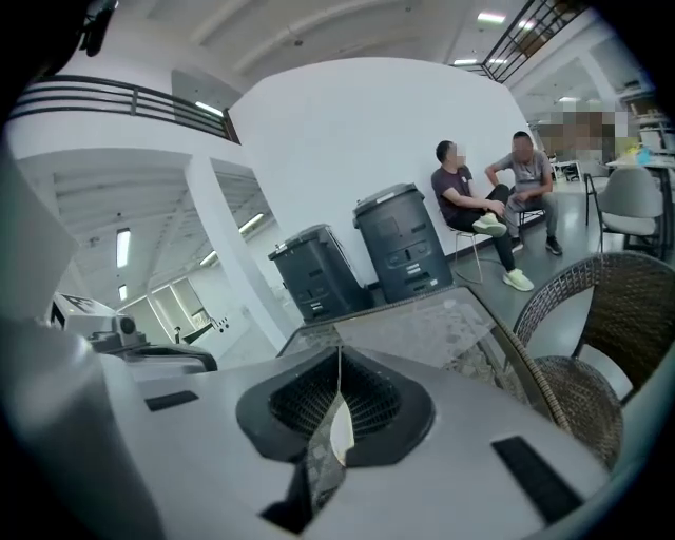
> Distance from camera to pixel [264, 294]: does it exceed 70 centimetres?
yep
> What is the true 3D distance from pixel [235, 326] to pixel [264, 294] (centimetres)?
290.6 centimetres
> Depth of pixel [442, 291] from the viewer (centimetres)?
41.3 centimetres
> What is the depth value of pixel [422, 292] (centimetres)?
123.7 centimetres
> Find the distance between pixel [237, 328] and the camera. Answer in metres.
3.452 metres
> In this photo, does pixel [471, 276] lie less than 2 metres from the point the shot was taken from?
yep
